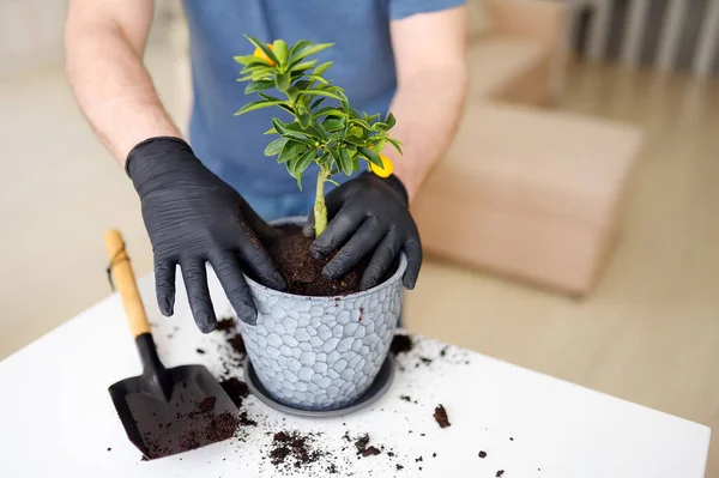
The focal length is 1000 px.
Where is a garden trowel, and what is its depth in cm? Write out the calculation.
Location: (159, 388)
Endpoints: (104, 237), (193, 448)
Apparent size = √((193 − 104)² + (448 − 237)²) = 229 px
Actual size ≈ 23.5 cm
Distance from the camera = focal length × actual size / apparent size = 1000 × 23.5 / 229 = 102.6 cm
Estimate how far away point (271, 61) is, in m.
0.88
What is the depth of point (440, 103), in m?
1.25
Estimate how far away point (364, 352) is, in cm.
98.3
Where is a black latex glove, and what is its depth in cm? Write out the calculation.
Location: (198, 230)
Endpoints: (147, 139), (251, 324)
Apparent size = √((251 − 147)² + (324 − 139)²) = 212 px
Actual size ≈ 20.9 cm
Distance from the camera = focal length × actual size / apparent size = 1000 × 20.9 / 212 = 98.6 cm
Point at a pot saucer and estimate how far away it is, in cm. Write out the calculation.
Location: (318, 413)
Endpoints: (254, 394), (388, 388)
Apparent size = √((388 − 254)² + (394 − 388)²) = 134 px
Actual size ≈ 14.2 cm
Distance from the camera = focal length × actual size / apparent size = 1000 × 14.2 / 134 = 106.0 cm
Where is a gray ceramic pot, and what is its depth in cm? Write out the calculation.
Location: (321, 342)
Endpoints: (254, 368), (400, 310)
Apparent size = √((400 − 254)² + (368 − 310)²) = 157 px
Actual size ≈ 15.2 cm
Distance from the camera = focal length × actual size / apparent size = 1000 × 15.2 / 157 = 96.8 cm
